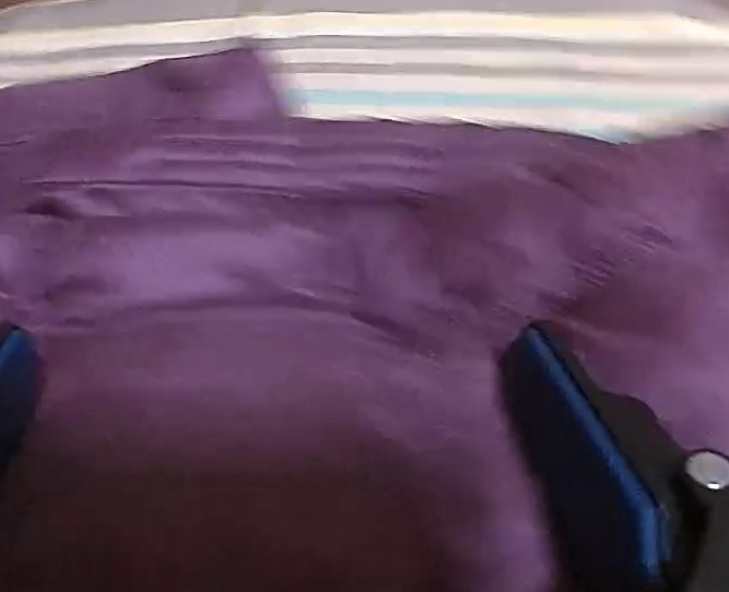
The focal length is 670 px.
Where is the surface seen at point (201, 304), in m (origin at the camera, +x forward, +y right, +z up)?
(0.138, -0.034, -0.002)

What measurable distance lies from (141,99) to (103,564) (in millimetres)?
160

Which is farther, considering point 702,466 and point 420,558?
point 420,558

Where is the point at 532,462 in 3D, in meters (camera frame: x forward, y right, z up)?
(0.108, 0.028, -0.028)

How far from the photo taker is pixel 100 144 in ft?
0.54

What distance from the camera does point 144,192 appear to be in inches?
6.08

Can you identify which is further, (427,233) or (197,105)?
(197,105)

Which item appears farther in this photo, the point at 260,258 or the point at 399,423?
the point at 260,258

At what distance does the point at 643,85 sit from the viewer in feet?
0.76

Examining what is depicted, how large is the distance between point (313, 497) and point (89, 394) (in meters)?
0.05

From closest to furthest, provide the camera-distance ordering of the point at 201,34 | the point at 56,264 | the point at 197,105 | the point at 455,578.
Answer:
the point at 455,578
the point at 56,264
the point at 197,105
the point at 201,34

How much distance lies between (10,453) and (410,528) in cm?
6.6

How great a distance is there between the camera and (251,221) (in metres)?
0.15

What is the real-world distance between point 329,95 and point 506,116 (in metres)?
0.07

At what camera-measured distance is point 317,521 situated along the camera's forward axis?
0.10 m

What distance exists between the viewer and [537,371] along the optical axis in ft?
0.35

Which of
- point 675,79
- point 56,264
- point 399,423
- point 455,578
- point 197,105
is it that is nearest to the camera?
point 455,578

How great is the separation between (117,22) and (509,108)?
0.612 feet

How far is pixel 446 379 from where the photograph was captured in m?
0.13

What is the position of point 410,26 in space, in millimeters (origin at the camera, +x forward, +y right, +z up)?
(263, 21, 110)

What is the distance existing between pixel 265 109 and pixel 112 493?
12.9cm

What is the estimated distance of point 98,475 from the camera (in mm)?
105

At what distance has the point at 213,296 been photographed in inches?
5.47
